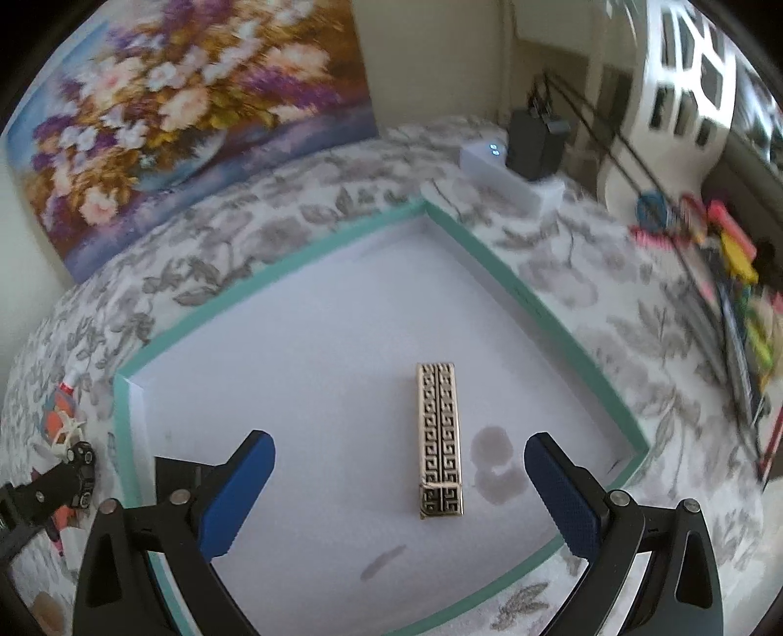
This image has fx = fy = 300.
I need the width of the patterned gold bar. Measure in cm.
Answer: 1.9 centimeters
